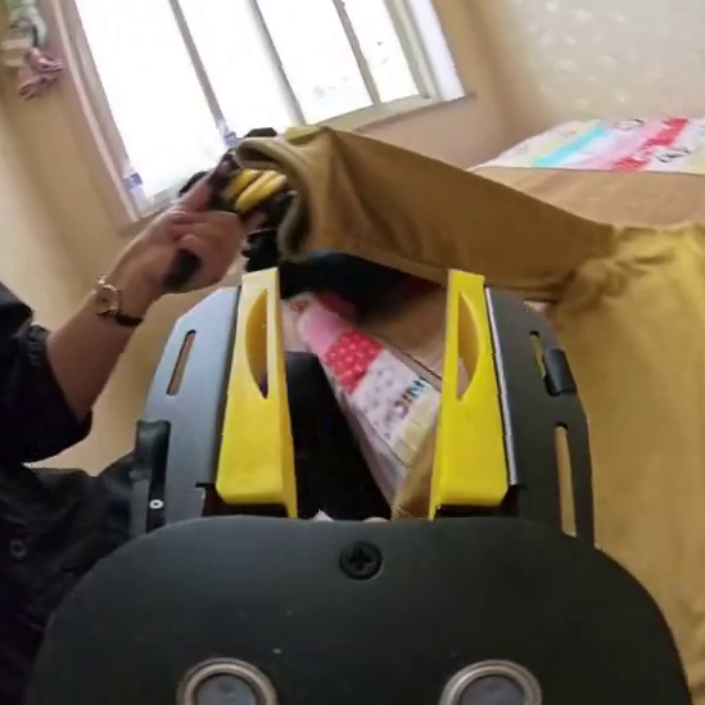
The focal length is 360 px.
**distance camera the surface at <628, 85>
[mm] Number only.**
1105

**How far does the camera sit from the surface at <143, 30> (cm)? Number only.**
120

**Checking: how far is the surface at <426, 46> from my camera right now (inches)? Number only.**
65

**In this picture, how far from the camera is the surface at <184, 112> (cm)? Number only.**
149

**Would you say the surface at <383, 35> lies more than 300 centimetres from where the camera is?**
no

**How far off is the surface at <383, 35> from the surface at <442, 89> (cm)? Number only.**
51

